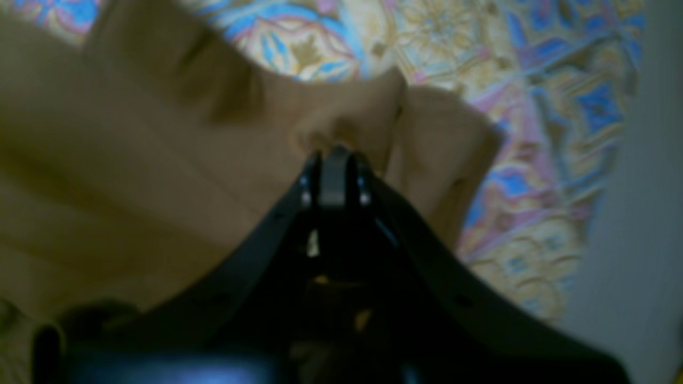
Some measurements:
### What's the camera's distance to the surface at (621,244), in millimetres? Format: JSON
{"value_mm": 212}

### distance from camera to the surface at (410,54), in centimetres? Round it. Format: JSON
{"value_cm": 18}

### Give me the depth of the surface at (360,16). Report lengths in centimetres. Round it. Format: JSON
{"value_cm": 17}

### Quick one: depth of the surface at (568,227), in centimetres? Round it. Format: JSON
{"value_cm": 20}

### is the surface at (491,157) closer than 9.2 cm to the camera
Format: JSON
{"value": false}

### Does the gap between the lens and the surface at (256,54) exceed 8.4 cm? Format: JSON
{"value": true}

